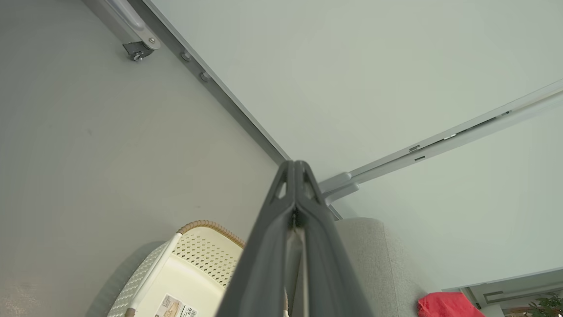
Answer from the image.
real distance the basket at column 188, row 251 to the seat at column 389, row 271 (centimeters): 48
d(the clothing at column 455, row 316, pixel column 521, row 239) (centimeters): 81
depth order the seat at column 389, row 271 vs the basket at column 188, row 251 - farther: seat
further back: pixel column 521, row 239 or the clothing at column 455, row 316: pixel column 521, row 239
